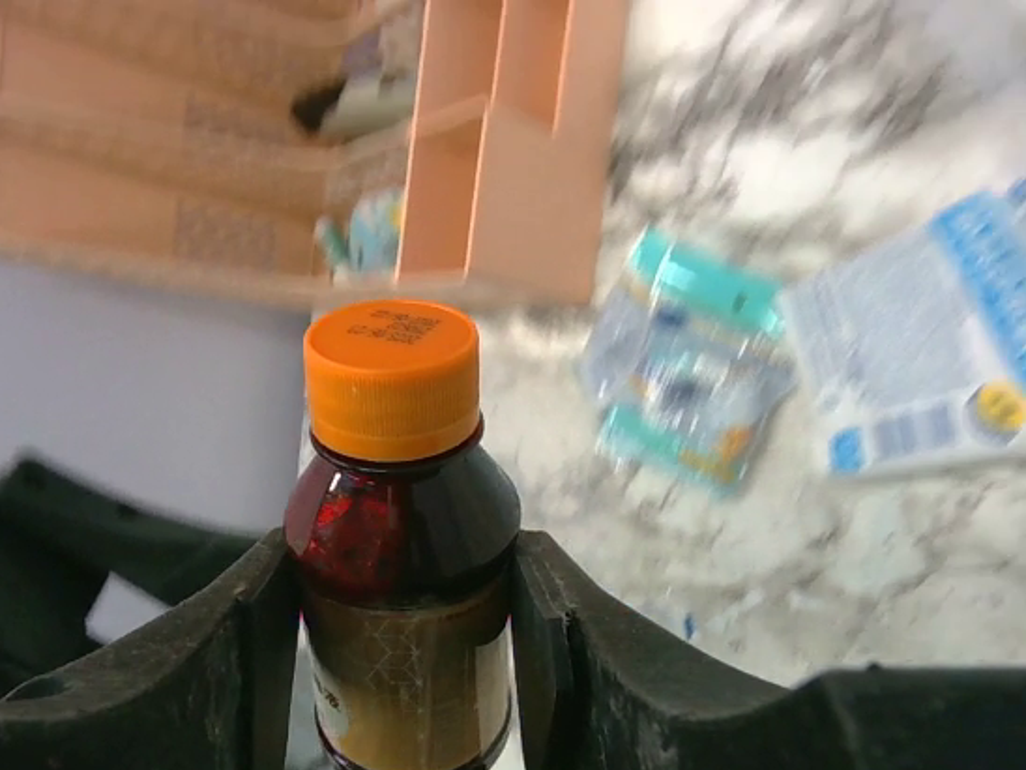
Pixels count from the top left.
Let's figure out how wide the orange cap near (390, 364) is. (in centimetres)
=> Close to 2.7 centimetres.
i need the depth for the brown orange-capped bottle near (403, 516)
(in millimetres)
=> I'd say 119 millimetres.
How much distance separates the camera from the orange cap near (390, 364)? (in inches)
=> The orange cap near (390, 364) sits about 4.3 inches away.
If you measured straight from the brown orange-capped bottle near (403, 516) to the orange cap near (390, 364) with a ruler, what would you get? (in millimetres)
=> roughly 25 millimetres
